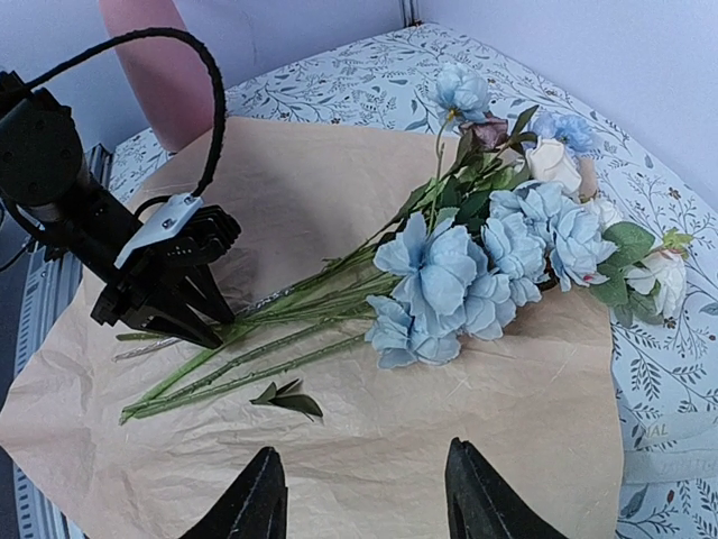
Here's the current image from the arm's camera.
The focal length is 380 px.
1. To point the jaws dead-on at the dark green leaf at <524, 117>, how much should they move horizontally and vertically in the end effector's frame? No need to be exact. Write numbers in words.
right: sixteen centimetres; up: eight centimetres
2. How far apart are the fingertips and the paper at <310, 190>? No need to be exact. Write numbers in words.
thirty-five centimetres
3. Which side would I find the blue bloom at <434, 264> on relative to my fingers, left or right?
right
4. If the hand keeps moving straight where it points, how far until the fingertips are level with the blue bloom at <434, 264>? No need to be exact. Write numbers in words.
fifteen centimetres
